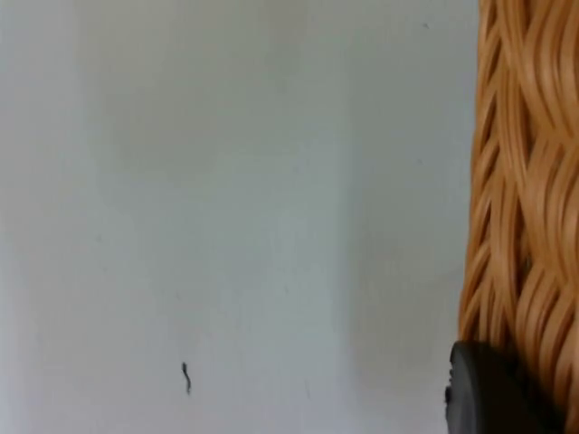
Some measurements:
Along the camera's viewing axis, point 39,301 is 18 cm out.
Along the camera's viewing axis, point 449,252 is 25 cm out.
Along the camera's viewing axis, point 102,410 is 19 cm out.
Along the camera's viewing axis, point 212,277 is 20 cm out.
